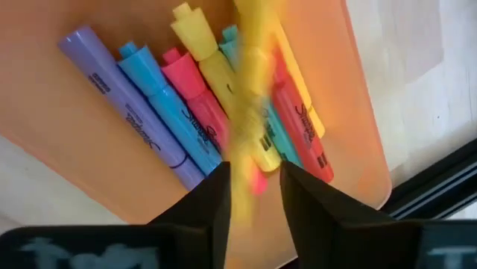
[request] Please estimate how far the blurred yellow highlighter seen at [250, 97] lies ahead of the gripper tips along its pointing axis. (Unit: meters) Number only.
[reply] 0.035
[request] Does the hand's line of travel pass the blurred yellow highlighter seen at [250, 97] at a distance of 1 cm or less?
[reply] No
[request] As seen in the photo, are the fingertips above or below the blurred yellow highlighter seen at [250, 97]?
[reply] Below
